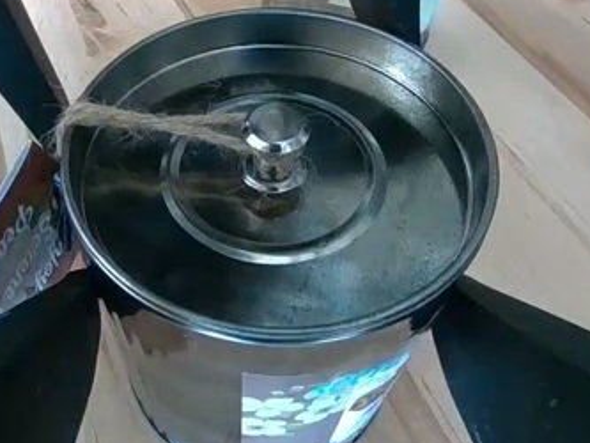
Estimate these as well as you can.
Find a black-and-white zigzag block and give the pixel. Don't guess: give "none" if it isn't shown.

none

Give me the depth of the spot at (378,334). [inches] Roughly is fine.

3

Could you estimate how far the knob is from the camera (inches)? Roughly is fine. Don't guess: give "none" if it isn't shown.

4

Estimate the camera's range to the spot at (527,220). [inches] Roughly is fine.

9

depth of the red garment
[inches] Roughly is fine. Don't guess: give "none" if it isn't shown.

none

